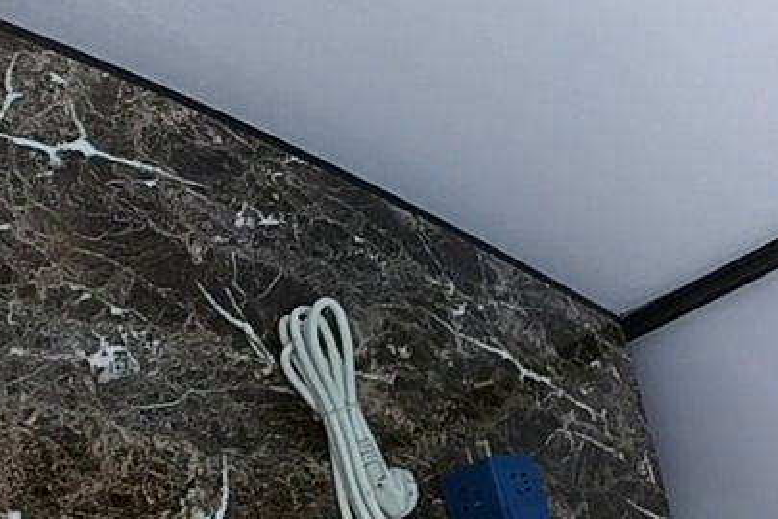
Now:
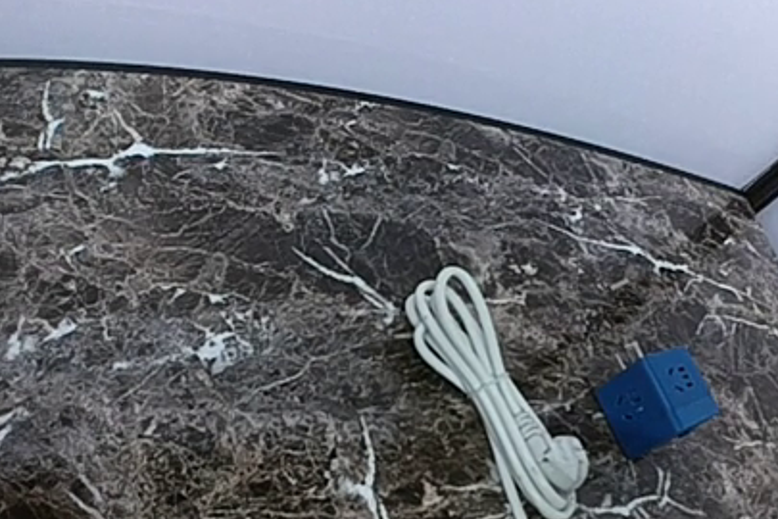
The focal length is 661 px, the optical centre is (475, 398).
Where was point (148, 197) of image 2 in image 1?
[79, 195]
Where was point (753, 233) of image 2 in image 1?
[621, 360]
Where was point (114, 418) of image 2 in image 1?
[0, 400]
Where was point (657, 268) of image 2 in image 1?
[522, 375]
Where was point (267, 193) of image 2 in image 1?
[186, 222]
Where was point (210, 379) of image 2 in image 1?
[95, 386]
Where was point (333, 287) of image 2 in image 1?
[224, 328]
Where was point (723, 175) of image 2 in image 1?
[605, 300]
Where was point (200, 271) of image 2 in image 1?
[108, 281]
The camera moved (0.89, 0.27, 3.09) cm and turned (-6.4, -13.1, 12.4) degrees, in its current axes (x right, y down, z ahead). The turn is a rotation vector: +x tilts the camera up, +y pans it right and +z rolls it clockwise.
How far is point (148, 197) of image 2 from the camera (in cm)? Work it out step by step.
In image 1: (79, 195)
Lens distortion: too large to triangulate
Depth by eye ~ 37.5 cm
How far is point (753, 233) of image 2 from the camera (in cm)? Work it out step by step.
In image 1: (621, 360)
Lens distortion: too large to triangulate
Depth by eye ~ 78.4 cm
